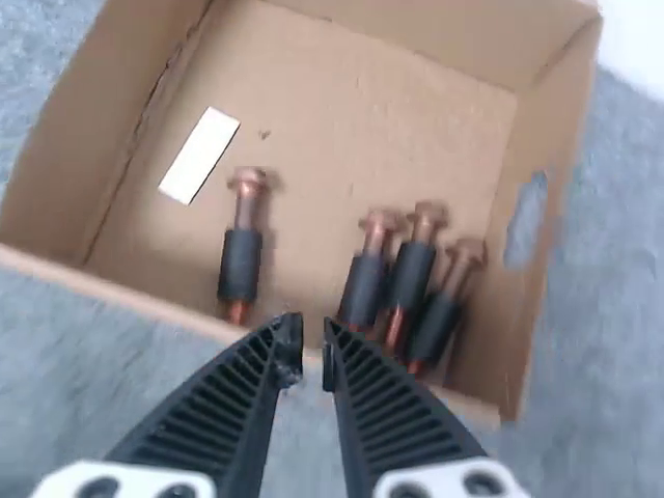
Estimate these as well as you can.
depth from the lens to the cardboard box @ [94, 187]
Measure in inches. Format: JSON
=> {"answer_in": 8.4}
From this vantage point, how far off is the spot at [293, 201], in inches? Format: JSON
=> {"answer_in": 9.5}
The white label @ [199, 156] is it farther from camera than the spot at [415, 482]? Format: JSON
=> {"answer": true}
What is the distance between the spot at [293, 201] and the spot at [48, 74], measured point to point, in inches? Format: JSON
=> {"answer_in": 5.4}
